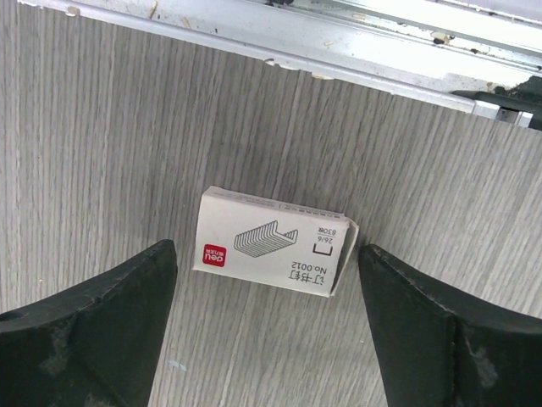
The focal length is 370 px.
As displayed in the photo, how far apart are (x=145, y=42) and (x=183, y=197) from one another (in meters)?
0.059

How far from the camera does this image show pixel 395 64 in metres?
0.173

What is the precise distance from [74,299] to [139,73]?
88 mm

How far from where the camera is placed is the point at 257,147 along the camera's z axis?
0.141 metres

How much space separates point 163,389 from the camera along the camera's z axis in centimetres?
17.9

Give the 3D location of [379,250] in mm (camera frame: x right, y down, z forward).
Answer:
(40, 17, 133)

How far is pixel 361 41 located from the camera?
6.80 inches

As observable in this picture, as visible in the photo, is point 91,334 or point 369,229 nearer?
point 91,334

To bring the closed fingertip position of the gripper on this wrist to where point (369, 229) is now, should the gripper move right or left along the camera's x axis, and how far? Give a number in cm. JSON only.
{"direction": "right", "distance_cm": 4.1}

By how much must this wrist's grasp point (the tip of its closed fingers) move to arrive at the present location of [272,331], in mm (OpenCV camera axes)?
(2, 38, 15)

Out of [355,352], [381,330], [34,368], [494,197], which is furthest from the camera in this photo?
[355,352]

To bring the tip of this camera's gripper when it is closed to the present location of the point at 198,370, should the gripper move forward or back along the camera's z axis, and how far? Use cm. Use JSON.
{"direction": "forward", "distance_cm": 2.5}

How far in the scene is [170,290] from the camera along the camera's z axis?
14.1 cm

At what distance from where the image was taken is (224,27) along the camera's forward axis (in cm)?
17.7

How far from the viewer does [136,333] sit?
0.350 feet

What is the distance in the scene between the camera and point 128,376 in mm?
100

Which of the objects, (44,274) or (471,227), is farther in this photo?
(44,274)

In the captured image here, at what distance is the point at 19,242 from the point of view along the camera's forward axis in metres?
0.162

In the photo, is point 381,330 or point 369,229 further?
point 369,229

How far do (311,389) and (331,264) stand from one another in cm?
7.5

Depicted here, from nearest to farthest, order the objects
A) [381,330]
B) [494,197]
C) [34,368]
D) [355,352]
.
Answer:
[34,368] < [381,330] < [494,197] < [355,352]

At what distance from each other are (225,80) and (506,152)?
10.7 cm

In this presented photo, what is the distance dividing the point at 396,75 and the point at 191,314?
0.147 meters

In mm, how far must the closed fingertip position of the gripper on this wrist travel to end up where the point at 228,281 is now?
24

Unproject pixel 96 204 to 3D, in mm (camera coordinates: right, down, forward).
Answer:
(-73, 1, 154)

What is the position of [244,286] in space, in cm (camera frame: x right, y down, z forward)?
(-1.2, 3.6, 15.9)

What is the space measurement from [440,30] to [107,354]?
0.611ft
